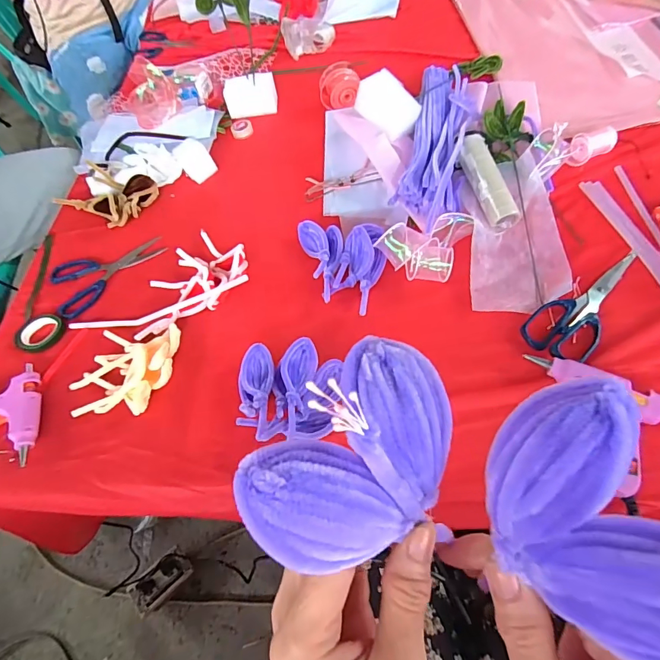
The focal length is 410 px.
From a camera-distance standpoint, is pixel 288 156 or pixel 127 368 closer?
pixel 127 368

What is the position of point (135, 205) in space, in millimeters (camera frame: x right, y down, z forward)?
(-311, -199, 656)

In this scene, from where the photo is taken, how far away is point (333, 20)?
2.725ft

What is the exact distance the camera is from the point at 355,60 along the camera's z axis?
2.526 ft

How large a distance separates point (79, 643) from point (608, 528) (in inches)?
41.82

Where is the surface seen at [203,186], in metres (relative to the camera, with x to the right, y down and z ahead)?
(-0.210, -0.239, 0.681)

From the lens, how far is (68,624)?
83.3 centimetres

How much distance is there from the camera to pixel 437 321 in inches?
18.50

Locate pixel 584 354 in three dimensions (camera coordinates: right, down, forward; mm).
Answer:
(266, 25, 429)

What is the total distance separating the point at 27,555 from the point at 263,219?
946 mm

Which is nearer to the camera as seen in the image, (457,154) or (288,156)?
(457,154)

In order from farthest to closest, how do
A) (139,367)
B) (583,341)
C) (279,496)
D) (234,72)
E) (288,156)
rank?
(234,72)
(288,156)
(139,367)
(583,341)
(279,496)

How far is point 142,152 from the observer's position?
0.71 meters

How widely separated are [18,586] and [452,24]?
1445 mm

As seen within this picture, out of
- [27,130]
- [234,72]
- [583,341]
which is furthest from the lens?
[27,130]

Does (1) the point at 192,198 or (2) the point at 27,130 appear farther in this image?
(2) the point at 27,130

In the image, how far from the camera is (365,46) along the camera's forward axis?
0.78m

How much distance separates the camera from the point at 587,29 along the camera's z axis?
68.2 cm

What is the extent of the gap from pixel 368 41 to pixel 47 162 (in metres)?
0.71

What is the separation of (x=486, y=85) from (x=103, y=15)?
0.98 meters

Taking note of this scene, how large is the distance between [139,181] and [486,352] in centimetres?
58.6

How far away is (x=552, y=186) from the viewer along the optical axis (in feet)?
1.78

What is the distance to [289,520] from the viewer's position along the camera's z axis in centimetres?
12.7
